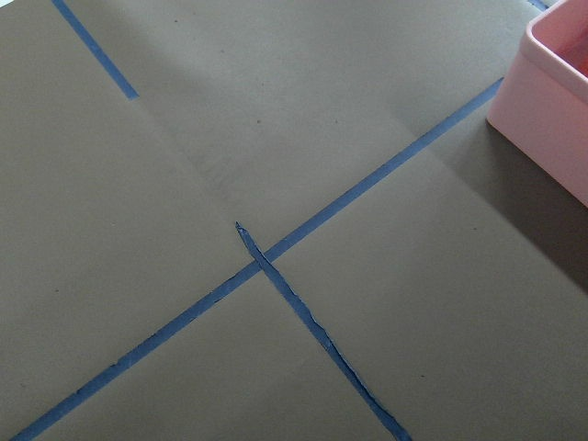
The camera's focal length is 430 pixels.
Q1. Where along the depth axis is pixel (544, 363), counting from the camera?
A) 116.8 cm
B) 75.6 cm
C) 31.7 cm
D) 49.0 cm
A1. C) 31.7 cm

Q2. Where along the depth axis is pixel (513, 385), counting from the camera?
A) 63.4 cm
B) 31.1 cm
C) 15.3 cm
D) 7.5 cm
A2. B) 31.1 cm

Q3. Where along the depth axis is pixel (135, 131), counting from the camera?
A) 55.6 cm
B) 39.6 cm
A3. B) 39.6 cm

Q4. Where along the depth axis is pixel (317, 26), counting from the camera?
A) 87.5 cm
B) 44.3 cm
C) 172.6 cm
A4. B) 44.3 cm

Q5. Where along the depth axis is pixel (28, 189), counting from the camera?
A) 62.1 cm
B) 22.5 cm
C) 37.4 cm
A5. C) 37.4 cm

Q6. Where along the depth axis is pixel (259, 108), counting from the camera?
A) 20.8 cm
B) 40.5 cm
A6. B) 40.5 cm

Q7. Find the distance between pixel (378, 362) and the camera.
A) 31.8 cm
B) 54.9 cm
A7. A) 31.8 cm

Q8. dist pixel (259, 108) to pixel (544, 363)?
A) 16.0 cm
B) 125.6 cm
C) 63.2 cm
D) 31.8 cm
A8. D) 31.8 cm

